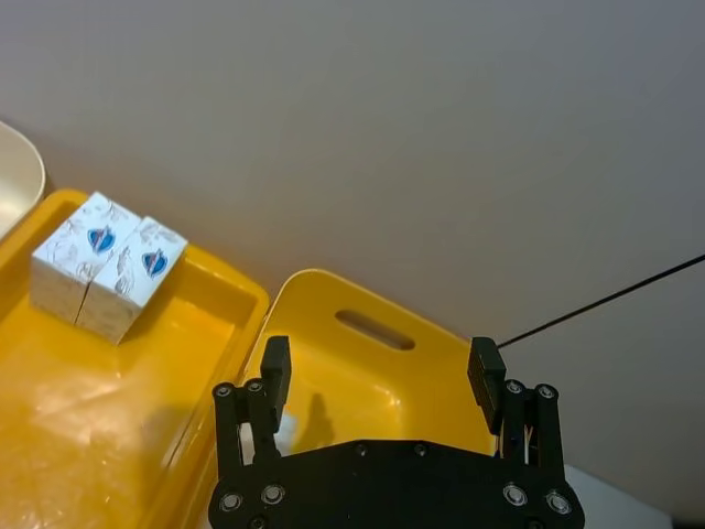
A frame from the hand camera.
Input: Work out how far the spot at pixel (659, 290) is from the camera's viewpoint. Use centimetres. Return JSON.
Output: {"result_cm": 27.5}
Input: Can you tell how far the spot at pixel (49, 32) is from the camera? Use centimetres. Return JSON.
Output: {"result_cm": 24.5}
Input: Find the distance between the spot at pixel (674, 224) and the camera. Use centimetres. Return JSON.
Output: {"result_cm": 23.5}
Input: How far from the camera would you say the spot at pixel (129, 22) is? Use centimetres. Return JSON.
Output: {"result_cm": 22.7}
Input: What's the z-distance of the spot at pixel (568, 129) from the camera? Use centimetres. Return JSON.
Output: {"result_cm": 21.0}
